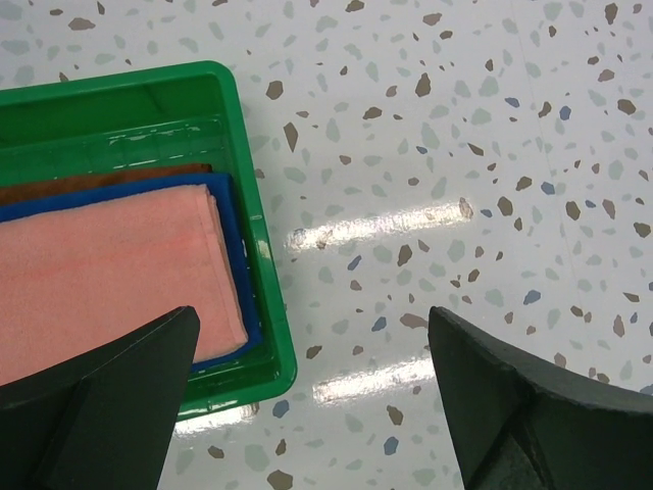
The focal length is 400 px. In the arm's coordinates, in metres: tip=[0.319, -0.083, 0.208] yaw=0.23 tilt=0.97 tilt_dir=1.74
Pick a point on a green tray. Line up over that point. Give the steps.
Green tray: at (170, 114)
Spot straight below the gripper: (297, 306)
Offset right in the picture ≈ -0.109 m
Offset up in the picture ≈ 0.158 m
Picture right, in the arm's axes = (cos(yaw), sin(yaw)) = (cos(0.23), sin(0.23)) = (0.974, 0.228)
Picture up, in the arm's axes = (-sin(yaw), cos(yaw)) = (-0.228, 0.974)
Move = offset right × picture right + offset up × picture up = -0.109 × (0.974, 0.228) + 0.158 × (-0.228, 0.974) = (-0.142, 0.129) m
Goal = tip + move = (0.319, -0.083) + (-0.142, 0.129) = (0.177, 0.046) m
Distance to move = √((-0.142)² + 0.129²) = 0.192 m
Lined up before moving (within 0.02 m)? 0.192 ≥ 0.02, so no
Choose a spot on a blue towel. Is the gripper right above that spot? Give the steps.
Blue towel: at (218, 183)
Spot straight below the gripper: (297, 306)
Offset right in the picture ≈ -0.063 m
Offset up in the picture ≈ 0.093 m
Picture right, in the arm's axes = (cos(yaw), sin(yaw)) = (cos(0.23), sin(0.23)) = (0.974, 0.228)
Picture up, in the arm's axes = (-sin(yaw), cos(yaw)) = (-0.228, 0.974)
Move = offset right × picture right + offset up × picture up = -0.063 × (0.974, 0.228) + 0.093 × (-0.228, 0.974) = (-0.083, 0.076) m
Goal = tip + move = (0.319, -0.083) + (-0.083, 0.076) = (0.236, -0.007) m
Distance to move = √((-0.083)² + 0.076²) = 0.113 m
Lined up (within 0.02 m)? 0.113 ≥ 0.02, so no
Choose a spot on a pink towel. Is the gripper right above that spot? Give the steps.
Pink towel: at (89, 273)
Spot straight below the gripper: (297, 306)
Offset right in the picture ≈ -0.145 m
Offset up in the picture ≈ 0.023 m
Picture right, in the arm's axes = (cos(yaw), sin(yaw)) = (cos(0.23), sin(0.23)) = (0.974, 0.228)
Picture up, in the arm's axes = (-sin(yaw), cos(yaw)) = (-0.228, 0.974)
Move = offset right × picture right + offset up × picture up = -0.145 × (0.974, 0.228) + 0.023 × (-0.228, 0.974) = (-0.146, -0.011) m
Goal = tip + move = (0.319, -0.083) + (-0.146, -0.011) = (0.173, -0.094) m
Distance to move = √((-0.146)² + (-0.011)²) = 0.146 m
Lined up (within 0.02 m)? 0.146 ≥ 0.02, so no
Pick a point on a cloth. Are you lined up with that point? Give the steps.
Cloth: at (21, 193)
Spot straight below the gripper: (297, 306)
Offset right in the picture ≈ -0.215 m
Offset up in the picture ≈ 0.085 m
Picture right, in the arm's axes = (cos(yaw), sin(yaw)) = (cos(0.23), sin(0.23)) = (0.974, 0.228)
Picture up, in the arm's axes = (-sin(yaw), cos(yaw)) = (-0.228, 0.974)
Move = offset right × picture right + offset up × picture up = -0.215 × (0.974, 0.228) + 0.085 × (-0.228, 0.974) = (-0.229, 0.034) m
Goal = tip + move = (0.319, -0.083) + (-0.229, 0.034) = (0.090, -0.049) m
Distance to move = √((-0.229)² + 0.034²) = 0.232 m
Lined up (within 0.02 m)? 0.232 ≥ 0.02, so no
